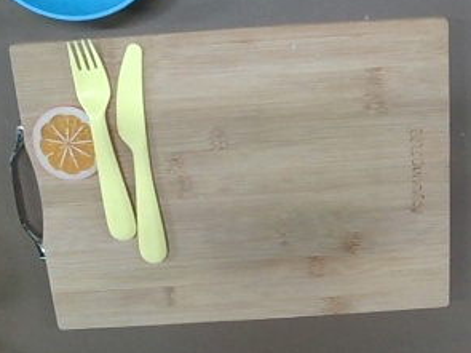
the cutting board seen at x=269, y=178 depth (from camera) - 49 centimeters.
the cutting board seen at x=269, y=178 width estimate - 32 centimeters.
